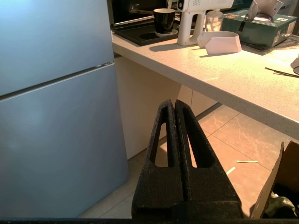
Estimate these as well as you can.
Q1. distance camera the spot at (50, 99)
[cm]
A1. 71.3

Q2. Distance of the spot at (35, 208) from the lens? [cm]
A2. 88.4

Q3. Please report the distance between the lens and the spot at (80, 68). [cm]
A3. 73.5

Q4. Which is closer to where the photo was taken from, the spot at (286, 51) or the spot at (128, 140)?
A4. spot at (286, 51)

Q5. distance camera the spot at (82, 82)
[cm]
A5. 76.4

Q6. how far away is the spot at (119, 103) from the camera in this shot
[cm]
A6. 92.5

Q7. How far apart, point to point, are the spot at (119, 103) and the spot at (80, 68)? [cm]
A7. 24.8

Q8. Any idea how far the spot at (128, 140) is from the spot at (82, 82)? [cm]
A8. 57.1

